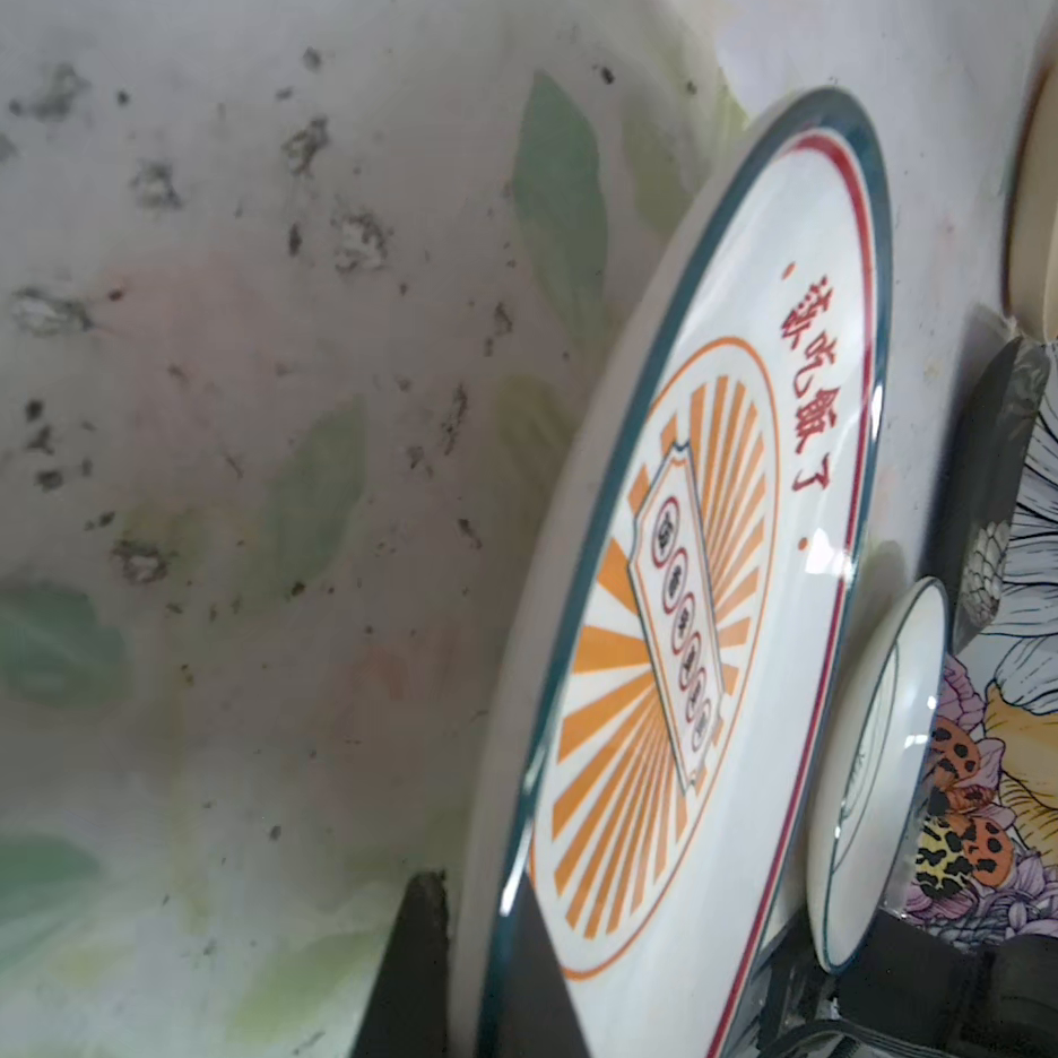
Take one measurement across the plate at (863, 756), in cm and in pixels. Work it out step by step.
Physical span: about 18.9 cm
Edge pixels: (836, 972), (901, 599)
Span in pixels = sqrt((901 - 836)^2 + (972 - 599)^2) = 379 px
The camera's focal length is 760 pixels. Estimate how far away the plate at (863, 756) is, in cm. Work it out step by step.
Depth = focal length * physical span / span in pixels = 760 * 18.9 / 379 = 37.9 cm
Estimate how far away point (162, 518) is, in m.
0.10
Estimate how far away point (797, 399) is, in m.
0.18
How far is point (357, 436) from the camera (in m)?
0.13
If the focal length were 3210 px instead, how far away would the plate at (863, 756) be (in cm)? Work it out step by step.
Depth = focal length * physical span / span in pixels = 3210 * 18.9 / 379 = 160.1 cm
